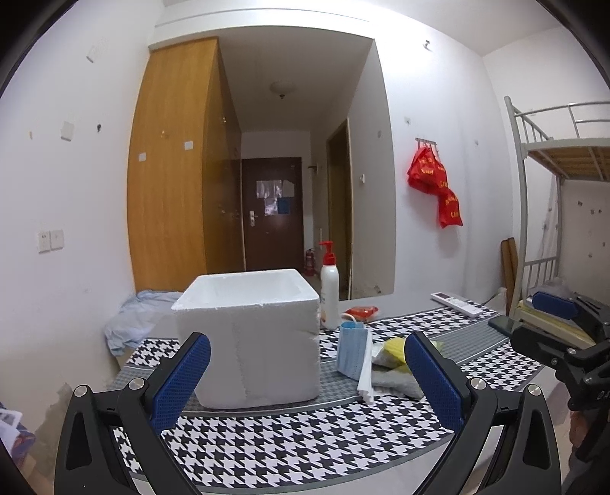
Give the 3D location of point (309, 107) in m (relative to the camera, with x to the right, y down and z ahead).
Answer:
(0.040, -2.169, 2.707)

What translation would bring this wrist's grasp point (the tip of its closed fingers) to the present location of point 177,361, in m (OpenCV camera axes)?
(-0.054, 0.005, -0.049)

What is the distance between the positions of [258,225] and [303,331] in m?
3.767

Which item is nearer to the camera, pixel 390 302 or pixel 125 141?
pixel 390 302

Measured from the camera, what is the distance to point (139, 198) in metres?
1.247

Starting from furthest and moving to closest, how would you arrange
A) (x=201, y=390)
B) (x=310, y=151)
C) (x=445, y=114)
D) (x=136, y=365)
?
(x=310, y=151)
(x=445, y=114)
(x=136, y=365)
(x=201, y=390)

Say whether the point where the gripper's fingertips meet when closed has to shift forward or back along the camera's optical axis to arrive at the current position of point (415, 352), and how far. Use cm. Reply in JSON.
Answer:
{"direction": "back", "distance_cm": 3.4}

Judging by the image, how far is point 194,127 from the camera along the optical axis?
122.7cm

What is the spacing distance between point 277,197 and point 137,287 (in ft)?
9.523

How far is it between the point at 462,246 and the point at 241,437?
6.572 feet

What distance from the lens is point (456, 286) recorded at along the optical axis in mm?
1699

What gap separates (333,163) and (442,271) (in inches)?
75.94

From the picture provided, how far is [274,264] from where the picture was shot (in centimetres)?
405.2

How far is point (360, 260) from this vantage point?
214.8cm

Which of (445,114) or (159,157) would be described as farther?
(445,114)

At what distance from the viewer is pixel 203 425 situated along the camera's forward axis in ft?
0.782

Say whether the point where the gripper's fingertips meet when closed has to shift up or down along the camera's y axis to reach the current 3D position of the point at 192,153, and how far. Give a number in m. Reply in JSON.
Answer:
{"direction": "up", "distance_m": 0.758}

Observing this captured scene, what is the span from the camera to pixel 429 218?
1.527m

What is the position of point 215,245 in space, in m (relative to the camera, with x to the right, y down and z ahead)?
(-0.716, -0.152, 1.752)

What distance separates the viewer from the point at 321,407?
285 millimetres

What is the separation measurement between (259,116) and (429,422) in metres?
3.736

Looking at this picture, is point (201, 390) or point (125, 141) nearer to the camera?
point (201, 390)

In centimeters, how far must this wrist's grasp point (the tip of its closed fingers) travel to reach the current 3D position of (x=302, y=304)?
13.8

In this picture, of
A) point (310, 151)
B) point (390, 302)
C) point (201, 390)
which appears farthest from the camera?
point (310, 151)

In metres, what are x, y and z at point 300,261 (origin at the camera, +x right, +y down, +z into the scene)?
(-0.103, -0.064, 4.131)

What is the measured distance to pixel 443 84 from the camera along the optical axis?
1.335m

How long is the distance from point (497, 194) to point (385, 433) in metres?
2.414
